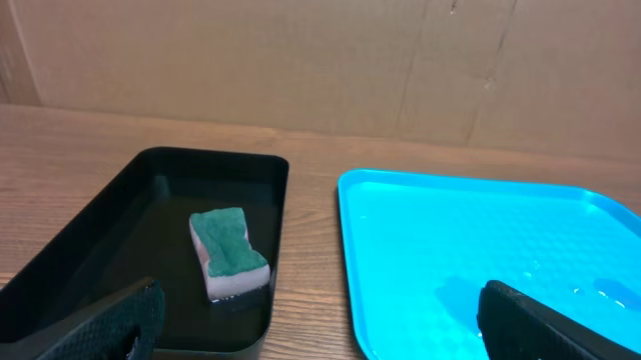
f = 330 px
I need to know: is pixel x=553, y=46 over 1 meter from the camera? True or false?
false

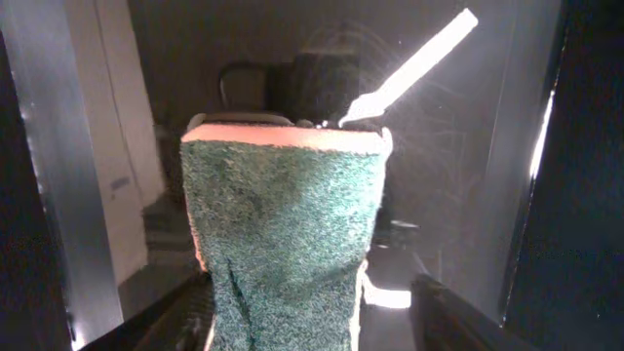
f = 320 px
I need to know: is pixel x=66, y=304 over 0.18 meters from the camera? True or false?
false

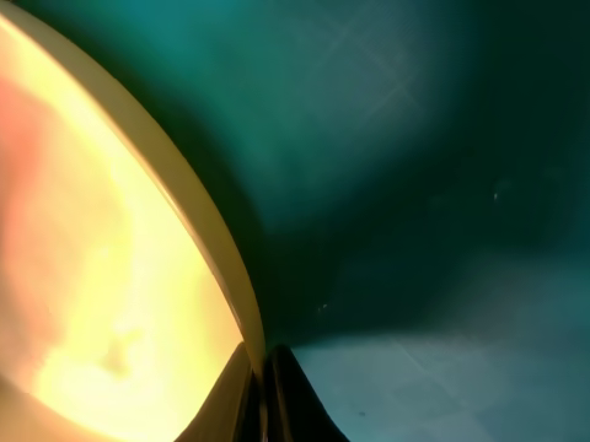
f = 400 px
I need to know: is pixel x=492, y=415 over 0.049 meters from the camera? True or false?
true

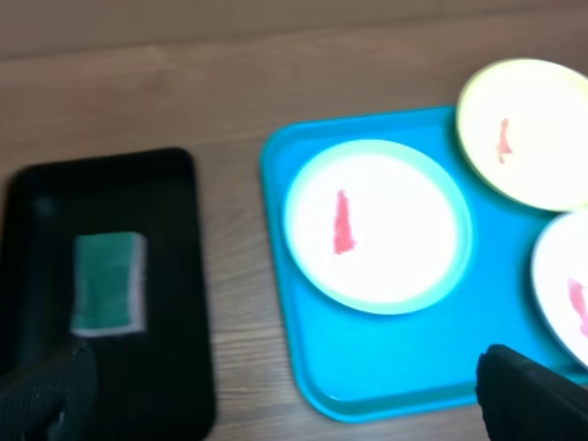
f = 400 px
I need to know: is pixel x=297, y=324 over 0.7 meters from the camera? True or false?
false

